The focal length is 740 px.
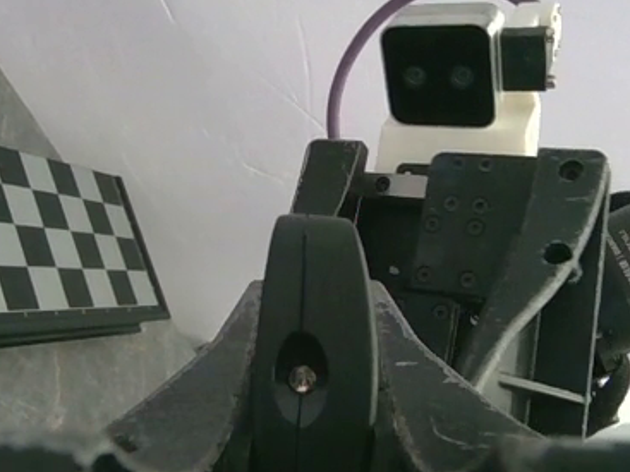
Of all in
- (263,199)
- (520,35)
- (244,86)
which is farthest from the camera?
(263,199)

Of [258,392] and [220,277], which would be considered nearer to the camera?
[258,392]

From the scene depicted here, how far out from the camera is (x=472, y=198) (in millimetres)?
254

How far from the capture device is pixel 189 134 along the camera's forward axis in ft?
2.553

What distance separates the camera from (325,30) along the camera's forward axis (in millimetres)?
725

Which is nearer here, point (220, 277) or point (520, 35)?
point (520, 35)

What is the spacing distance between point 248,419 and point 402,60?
218 mm

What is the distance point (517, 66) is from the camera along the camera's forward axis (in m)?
0.265

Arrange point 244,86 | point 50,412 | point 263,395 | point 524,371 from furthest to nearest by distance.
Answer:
1. point 244,86
2. point 50,412
3. point 524,371
4. point 263,395

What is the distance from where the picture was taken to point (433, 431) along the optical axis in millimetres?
76

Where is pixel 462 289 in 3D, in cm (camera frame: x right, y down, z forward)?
(4.9, 1.7, 24.6)

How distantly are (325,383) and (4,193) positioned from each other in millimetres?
553

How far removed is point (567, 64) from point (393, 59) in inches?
20.02

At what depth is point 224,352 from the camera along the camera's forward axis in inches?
4.08

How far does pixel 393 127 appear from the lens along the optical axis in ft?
0.976

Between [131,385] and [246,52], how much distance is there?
34.2 cm

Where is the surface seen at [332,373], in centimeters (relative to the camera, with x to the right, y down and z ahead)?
(0.2, 1.6, 8.7)

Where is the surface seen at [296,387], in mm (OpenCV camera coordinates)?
(-2, 18, 91)

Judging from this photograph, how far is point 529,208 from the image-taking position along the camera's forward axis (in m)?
0.227

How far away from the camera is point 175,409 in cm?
8.4

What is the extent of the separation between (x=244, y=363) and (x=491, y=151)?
19.8 cm

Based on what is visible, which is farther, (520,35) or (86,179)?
(86,179)

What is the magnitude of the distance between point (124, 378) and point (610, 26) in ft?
1.879
